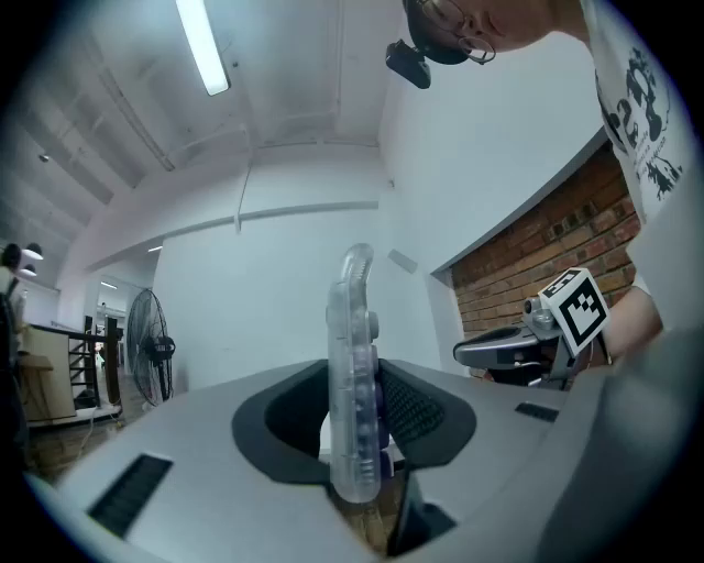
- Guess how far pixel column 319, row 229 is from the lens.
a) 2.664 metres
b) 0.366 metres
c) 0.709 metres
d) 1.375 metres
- d
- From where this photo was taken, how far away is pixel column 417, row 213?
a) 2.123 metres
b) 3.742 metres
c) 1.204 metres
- c
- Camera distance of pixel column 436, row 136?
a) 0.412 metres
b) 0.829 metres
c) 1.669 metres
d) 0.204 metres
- b
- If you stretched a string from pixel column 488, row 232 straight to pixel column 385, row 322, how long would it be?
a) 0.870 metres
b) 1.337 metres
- a
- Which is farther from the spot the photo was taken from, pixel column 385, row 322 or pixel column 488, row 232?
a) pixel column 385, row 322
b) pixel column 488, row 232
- a
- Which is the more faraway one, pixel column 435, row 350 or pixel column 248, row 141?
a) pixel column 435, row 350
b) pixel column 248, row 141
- b
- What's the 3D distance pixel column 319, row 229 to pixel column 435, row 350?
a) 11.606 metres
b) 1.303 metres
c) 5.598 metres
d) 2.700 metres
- b
